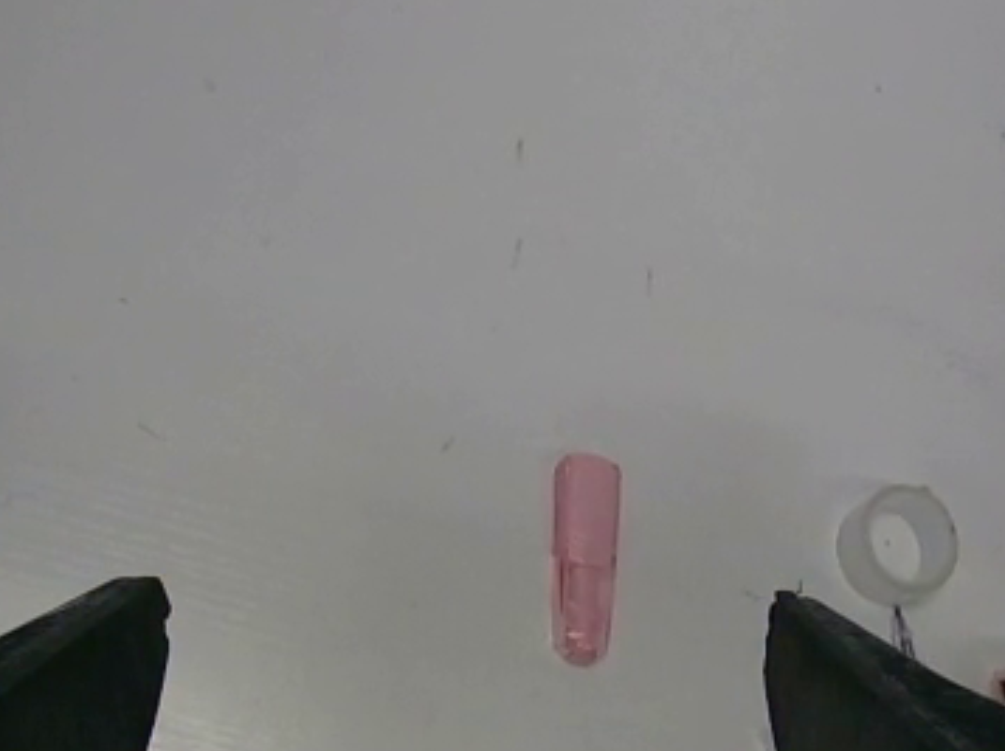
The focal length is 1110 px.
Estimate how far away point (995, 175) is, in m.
0.605
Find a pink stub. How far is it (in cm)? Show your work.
Location: (589, 485)
Edges: (578, 665), (589, 457)
Span in pixels = sqrt((589 - 578)**2 + (665 - 457)**2) = 208 px
True span ~ 8.5 cm
Depth = focal length * true span / span in pixels = 1110 * 8.5 / 208 = 45.4 cm
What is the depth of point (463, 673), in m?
0.420
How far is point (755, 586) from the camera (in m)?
0.469
